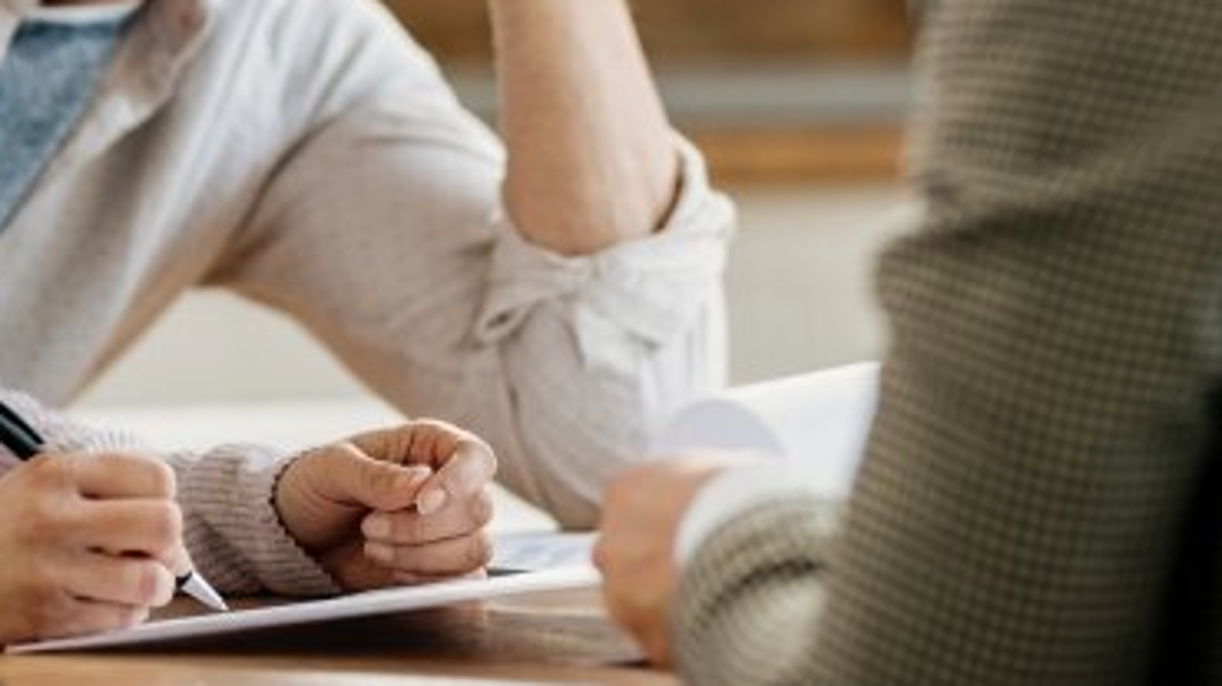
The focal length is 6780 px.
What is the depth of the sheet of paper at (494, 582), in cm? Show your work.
Opposite edges: (16, 652), (595, 567)
Physical span ≈ 19.2 cm
Span in the image = √((595 - 16)² + (652 - 567)²) = 585 px
Distance = focal length · physical span / span in the image = 6780 · 19.2 / 585 = 222.5 cm
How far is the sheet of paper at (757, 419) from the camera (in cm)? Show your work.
Opposite edges: (663, 432), (868, 432)
Physical span ≈ 6.7 cm
Span in the image = 868 - 663 = 205 px
Distance = focal length · physical span / span in the image = 6780 · 6.7 / 205 = 221.6 cm
